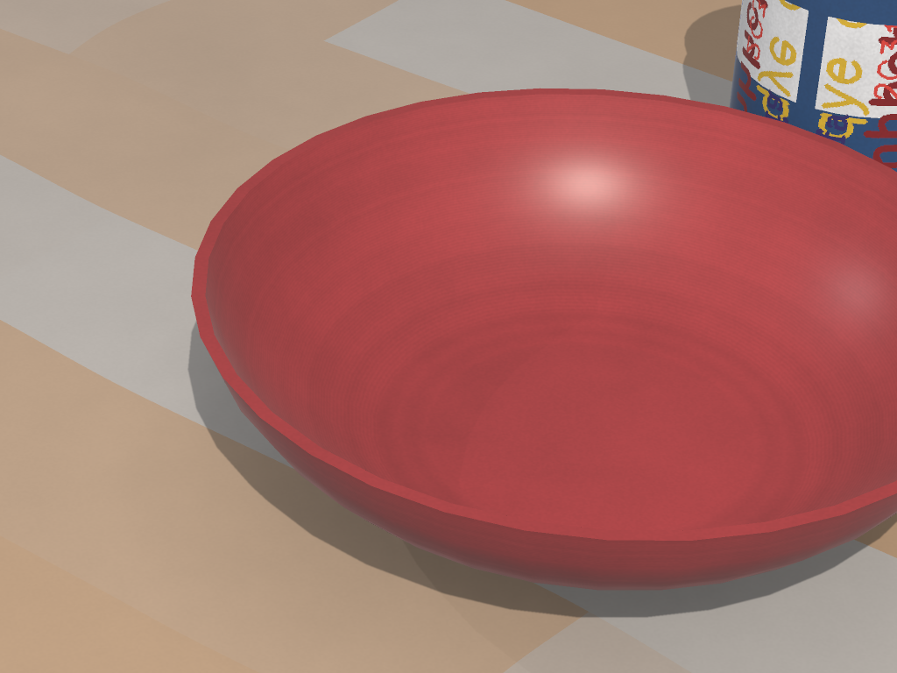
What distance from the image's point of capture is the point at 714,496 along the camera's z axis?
49.9cm

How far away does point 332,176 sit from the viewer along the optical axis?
0.543 m

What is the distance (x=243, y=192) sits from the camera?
519 mm

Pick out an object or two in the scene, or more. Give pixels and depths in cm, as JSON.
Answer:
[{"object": "bowl", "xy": [571, 332], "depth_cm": 55.0}]

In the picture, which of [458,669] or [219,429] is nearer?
[458,669]

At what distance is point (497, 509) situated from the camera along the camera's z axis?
0.492m

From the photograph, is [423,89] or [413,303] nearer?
[413,303]

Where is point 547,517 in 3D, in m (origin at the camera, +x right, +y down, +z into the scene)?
(0.021, 0.039, 0.491)

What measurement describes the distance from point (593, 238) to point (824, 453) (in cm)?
8.9

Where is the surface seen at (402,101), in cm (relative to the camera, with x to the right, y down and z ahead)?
(-1.3, -6.7, 65.3)

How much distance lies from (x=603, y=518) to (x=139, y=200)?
0.176 metres

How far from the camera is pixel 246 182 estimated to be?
1.716ft

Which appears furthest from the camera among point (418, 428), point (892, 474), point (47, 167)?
point (47, 167)

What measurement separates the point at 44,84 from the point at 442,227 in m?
0.155

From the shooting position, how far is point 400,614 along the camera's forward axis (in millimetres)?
469

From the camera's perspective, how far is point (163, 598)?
1.544 feet

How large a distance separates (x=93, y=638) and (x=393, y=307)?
122 mm

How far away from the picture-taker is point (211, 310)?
19.02 inches
